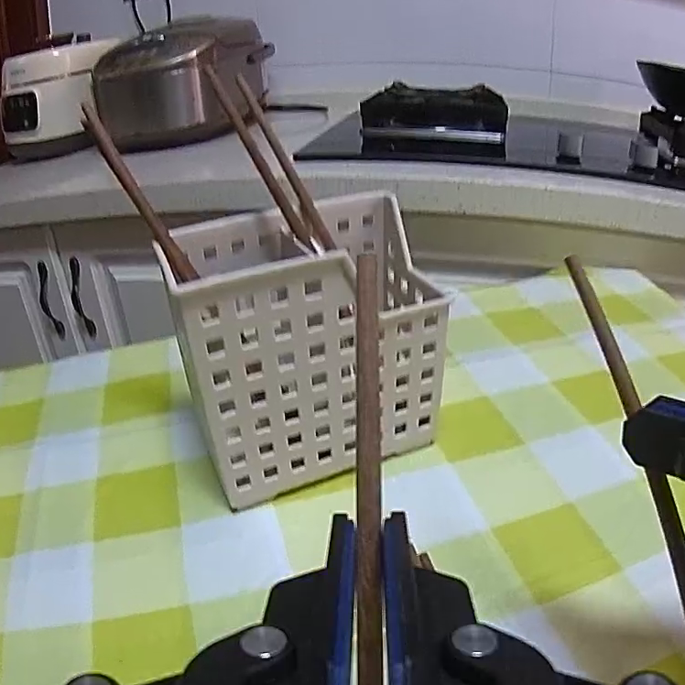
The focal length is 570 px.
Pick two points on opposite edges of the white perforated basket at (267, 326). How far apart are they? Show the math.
Physical span ≈ 14.3 cm
Edges: (186, 374), (449, 302)
Apparent span = √((449 - 186)² + (374 - 302)²) = 273 px
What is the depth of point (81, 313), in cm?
78.6
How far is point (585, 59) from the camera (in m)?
0.932
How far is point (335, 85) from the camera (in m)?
1.057
